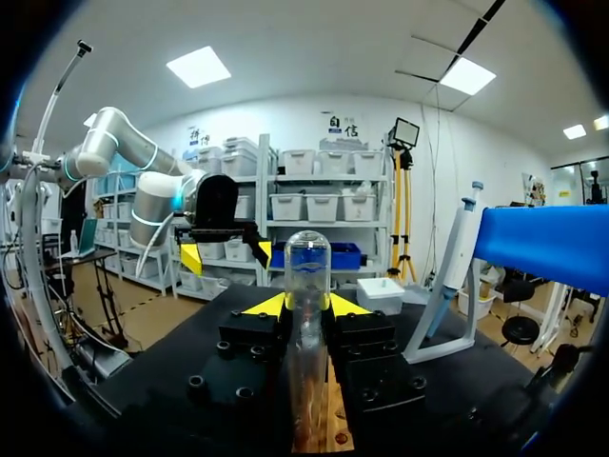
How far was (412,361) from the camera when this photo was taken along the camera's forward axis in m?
0.25

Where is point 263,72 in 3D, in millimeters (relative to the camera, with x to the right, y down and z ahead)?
(-523, -1712, 1794)

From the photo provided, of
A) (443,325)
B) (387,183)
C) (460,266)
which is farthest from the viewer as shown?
(387,183)

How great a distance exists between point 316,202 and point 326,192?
1.697 ft

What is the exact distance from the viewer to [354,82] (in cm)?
196.8

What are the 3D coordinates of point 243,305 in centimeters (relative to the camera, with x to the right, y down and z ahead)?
(-18.8, 23.7, 52.0)

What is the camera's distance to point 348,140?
2262 mm

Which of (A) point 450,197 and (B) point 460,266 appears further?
(A) point 450,197

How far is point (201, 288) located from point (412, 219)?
264.5cm

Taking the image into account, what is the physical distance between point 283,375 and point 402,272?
5.907 feet

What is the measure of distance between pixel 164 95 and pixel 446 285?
325.5 centimetres

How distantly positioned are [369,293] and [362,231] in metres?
1.88

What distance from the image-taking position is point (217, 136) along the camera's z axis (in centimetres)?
238.8

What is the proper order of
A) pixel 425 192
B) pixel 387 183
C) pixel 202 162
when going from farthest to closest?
pixel 425 192 > pixel 202 162 > pixel 387 183

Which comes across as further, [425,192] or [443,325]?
[425,192]

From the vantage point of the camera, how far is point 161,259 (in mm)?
2063

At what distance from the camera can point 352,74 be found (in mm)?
1823

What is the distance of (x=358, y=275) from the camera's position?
219.1 centimetres

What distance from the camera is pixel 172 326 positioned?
1.34m

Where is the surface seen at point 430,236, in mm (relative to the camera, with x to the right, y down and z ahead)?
(1535, 180, 2194)

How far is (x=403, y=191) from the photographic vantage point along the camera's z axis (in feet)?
6.96

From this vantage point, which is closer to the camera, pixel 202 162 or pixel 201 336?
pixel 201 336

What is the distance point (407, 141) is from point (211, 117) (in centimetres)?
258.6
